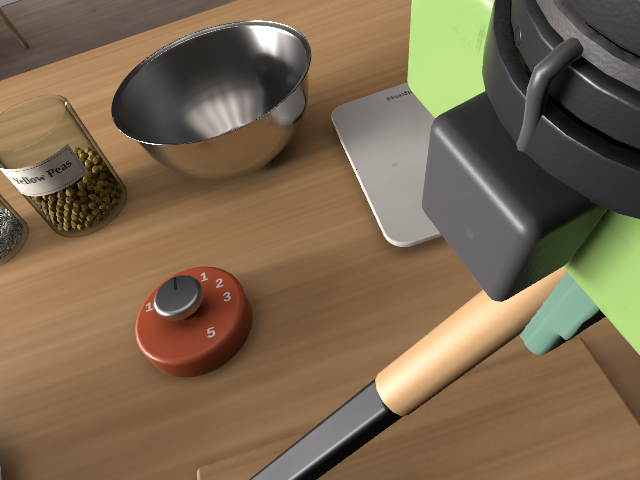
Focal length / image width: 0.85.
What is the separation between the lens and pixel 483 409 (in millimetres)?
356

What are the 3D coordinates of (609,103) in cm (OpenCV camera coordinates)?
(4.3, -2.0, 8.2)

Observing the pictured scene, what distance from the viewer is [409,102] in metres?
0.582

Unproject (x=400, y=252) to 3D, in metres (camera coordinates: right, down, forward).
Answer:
(0.070, 0.011, 0.478)

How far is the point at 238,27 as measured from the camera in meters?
0.610

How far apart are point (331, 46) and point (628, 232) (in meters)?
0.675

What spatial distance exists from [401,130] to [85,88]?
50.3 centimetres

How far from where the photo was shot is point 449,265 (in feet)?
1.501

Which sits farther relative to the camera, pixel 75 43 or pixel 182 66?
pixel 75 43

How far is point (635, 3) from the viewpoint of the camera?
0.069m

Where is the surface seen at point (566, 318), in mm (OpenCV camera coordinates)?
(76, 24, 168)

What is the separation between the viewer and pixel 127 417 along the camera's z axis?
431mm

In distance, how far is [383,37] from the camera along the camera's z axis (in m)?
0.713

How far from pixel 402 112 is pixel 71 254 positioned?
376 mm

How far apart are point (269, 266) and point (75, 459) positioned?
0.217 metres

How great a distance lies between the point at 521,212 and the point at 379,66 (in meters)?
0.613

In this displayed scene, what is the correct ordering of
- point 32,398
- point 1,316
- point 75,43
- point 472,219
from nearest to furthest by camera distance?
point 472,219 → point 32,398 → point 1,316 → point 75,43

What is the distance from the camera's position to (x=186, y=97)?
637 millimetres

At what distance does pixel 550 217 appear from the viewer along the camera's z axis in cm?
9.5

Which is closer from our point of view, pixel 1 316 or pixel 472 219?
pixel 472 219

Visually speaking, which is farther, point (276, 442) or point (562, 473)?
point (276, 442)

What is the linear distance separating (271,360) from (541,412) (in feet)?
0.656

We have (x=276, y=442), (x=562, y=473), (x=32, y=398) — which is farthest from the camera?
(x=32, y=398)
